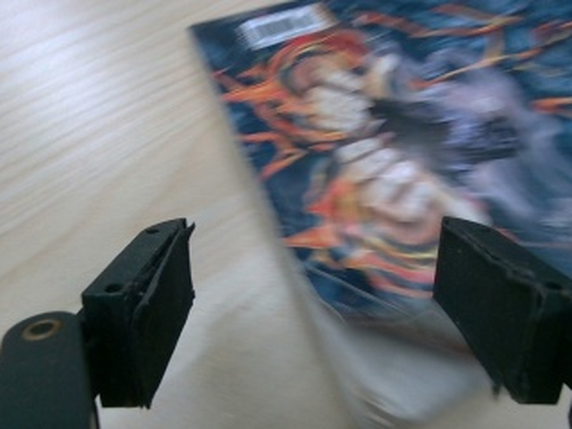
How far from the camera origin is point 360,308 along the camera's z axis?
5.04 inches

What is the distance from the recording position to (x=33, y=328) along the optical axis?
64mm

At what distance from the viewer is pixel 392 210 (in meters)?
0.146

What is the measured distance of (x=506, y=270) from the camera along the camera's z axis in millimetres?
74

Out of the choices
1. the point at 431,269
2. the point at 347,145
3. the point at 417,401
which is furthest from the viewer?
the point at 347,145

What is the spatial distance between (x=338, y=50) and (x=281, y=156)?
70 millimetres

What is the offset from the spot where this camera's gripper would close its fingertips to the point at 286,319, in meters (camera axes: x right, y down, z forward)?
(-0.009, 0.027, 0.013)

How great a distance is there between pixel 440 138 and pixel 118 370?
0.145 metres

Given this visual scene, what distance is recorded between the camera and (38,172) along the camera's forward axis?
15.5 centimetres

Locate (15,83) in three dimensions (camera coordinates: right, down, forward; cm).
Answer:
(-12.6, -6.1, 17.9)

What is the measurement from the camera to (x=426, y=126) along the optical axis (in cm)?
16.5

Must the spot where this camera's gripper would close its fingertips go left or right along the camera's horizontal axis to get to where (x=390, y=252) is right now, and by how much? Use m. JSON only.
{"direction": "right", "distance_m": 0.028}

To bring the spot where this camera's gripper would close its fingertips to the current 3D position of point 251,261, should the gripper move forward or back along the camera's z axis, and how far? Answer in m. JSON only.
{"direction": "forward", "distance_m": 0.023}

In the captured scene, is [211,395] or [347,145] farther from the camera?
[347,145]

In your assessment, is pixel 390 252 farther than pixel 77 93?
No

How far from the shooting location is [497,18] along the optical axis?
19.6 cm

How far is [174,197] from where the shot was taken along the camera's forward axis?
0.488 ft

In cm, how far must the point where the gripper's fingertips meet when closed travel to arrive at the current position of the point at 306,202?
3.6

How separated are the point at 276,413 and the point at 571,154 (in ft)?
0.474

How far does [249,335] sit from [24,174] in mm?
112

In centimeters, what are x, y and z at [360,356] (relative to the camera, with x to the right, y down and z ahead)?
(2.3, 4.4, 12.1)

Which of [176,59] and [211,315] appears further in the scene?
[176,59]

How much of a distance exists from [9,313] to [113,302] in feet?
0.298

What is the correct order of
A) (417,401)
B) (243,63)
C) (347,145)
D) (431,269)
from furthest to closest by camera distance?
(243,63) → (347,145) → (431,269) → (417,401)

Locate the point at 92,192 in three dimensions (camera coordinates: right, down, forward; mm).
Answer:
(-75, -9, 150)

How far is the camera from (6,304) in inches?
5.06

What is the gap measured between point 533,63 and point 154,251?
189mm
